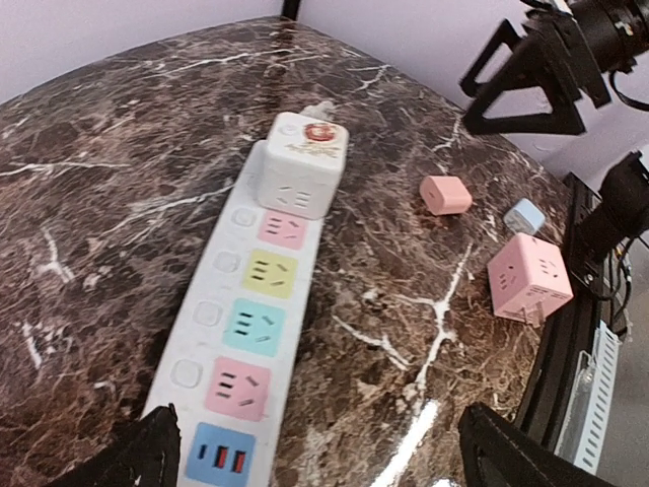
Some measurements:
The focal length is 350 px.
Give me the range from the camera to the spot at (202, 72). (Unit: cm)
44.2 centimetres
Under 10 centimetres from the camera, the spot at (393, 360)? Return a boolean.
False
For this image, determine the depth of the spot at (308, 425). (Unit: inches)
8.3 inches
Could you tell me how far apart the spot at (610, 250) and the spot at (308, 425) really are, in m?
0.456 metres
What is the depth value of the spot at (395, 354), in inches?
10.0 inches
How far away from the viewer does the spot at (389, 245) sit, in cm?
31.9 centimetres
